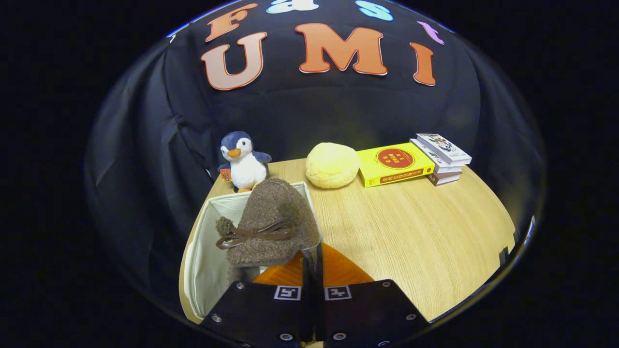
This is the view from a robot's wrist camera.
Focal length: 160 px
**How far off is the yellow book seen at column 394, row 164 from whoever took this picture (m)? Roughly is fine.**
0.47 metres

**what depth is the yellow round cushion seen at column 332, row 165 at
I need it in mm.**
418 millimetres

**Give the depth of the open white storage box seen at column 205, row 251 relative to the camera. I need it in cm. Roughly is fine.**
18 centimetres

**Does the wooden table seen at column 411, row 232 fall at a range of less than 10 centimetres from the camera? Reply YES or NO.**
NO

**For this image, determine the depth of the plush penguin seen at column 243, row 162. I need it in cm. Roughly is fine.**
44 centimetres

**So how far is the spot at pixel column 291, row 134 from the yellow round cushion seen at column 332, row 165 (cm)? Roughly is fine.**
35 centimetres

